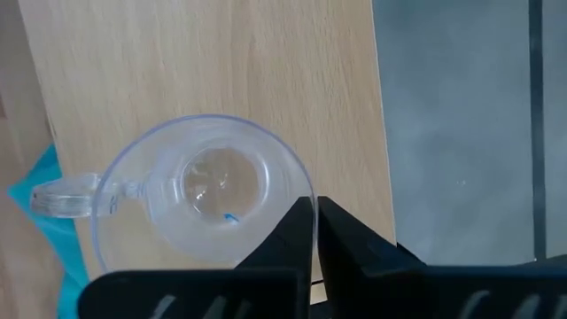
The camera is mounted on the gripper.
**Could you work out the full three-part move from my fingertips to the blue cloth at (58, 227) in cm?**
Left 23.7 cm, down 10.3 cm and forward 14.0 cm

